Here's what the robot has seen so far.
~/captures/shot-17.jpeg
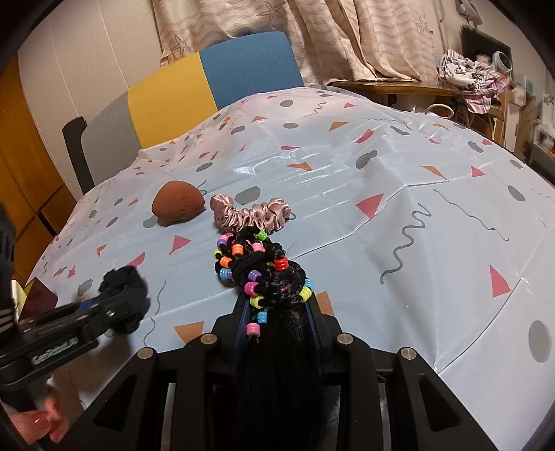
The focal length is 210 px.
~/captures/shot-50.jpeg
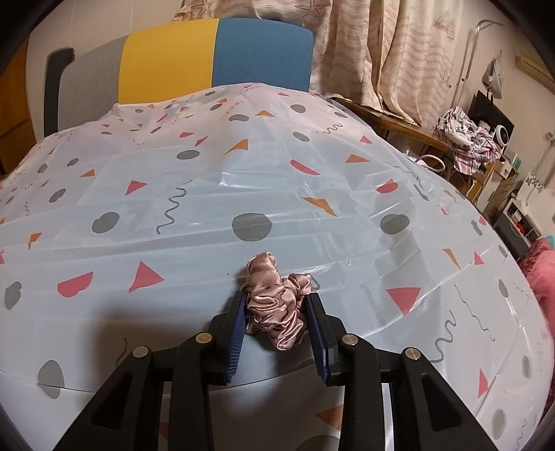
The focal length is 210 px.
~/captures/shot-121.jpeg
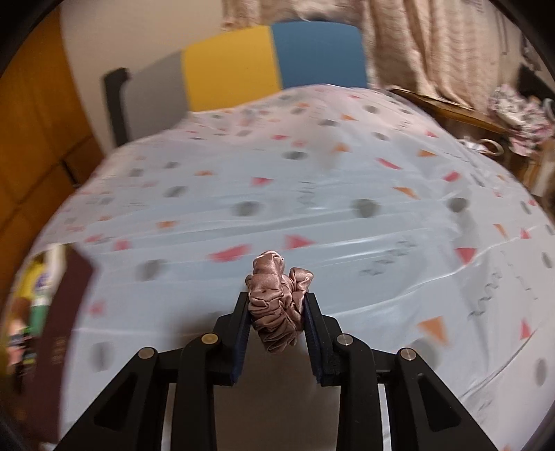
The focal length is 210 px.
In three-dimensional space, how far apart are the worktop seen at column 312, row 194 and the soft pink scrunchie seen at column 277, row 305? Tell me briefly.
Just about 0.179 m.
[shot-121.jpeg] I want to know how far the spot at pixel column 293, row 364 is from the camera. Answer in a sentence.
It's 0.132 m away.
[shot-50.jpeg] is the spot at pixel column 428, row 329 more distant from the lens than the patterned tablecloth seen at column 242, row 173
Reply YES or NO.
NO
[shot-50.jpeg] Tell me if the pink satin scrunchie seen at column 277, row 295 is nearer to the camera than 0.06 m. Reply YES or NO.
NO
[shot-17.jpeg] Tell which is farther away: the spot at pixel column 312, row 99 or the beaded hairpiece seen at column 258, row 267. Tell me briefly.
The spot at pixel column 312, row 99.
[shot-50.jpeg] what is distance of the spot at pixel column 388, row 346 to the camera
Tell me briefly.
Approximately 0.112 m.
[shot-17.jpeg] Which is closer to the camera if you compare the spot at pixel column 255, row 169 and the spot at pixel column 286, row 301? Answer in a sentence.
I'd say the spot at pixel column 286, row 301.
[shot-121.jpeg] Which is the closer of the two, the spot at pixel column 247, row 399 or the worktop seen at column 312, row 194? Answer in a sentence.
The closer one is the spot at pixel column 247, row 399.
